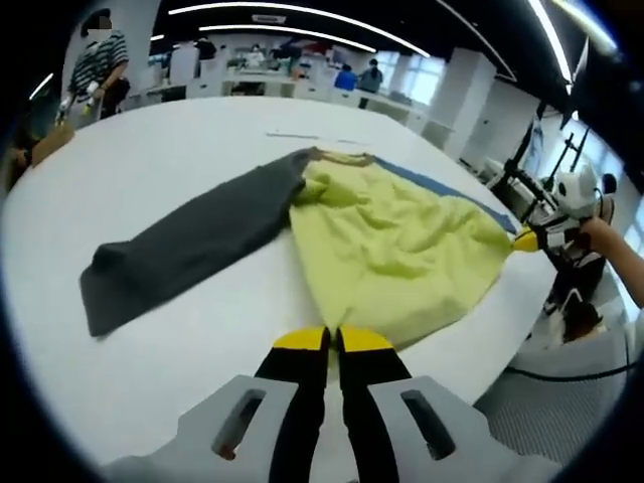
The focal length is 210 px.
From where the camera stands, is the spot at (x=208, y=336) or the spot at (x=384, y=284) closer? The spot at (x=208, y=336).
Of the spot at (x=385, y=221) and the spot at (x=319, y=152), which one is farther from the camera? The spot at (x=319, y=152).
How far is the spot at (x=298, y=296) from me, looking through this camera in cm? 18.1 cm.
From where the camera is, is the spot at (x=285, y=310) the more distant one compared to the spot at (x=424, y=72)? No.
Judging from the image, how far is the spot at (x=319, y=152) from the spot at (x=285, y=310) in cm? 32.5 cm.
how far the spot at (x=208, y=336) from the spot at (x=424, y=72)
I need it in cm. 578.4 cm.
